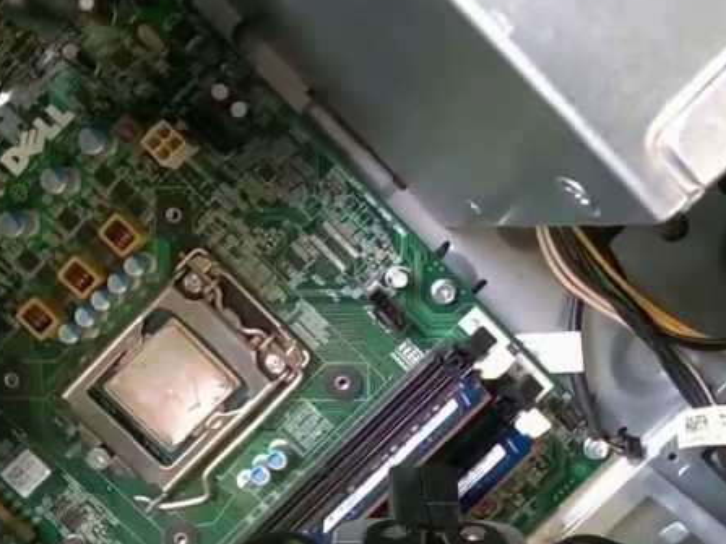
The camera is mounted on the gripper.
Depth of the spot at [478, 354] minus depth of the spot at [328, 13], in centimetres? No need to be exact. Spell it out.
Eight centimetres.
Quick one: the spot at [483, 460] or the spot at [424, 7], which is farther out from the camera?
The spot at [483, 460].
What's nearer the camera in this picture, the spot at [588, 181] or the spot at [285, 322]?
The spot at [588, 181].
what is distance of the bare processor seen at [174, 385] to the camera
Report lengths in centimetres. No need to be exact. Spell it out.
Twenty centimetres.
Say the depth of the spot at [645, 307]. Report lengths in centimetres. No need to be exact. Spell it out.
Twenty-one centimetres.
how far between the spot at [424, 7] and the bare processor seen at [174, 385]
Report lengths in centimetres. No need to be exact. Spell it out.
Sixteen centimetres.
